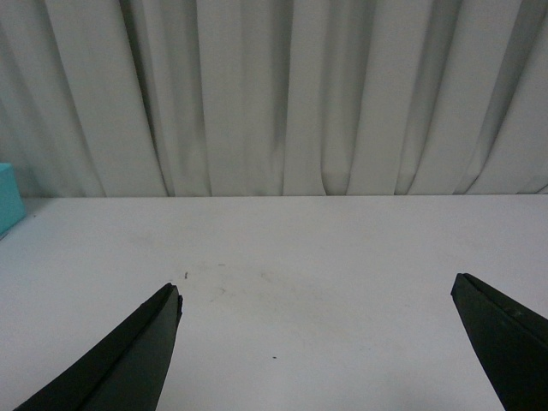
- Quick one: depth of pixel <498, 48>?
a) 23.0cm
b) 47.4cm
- b
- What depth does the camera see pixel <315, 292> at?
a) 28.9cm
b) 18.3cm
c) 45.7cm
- c
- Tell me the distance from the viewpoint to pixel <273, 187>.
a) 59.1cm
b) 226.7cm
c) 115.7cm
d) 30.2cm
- a
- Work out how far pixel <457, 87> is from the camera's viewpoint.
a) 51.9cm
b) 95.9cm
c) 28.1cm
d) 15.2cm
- a
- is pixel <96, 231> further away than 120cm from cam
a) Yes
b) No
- b
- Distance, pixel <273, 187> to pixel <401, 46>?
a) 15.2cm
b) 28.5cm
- b
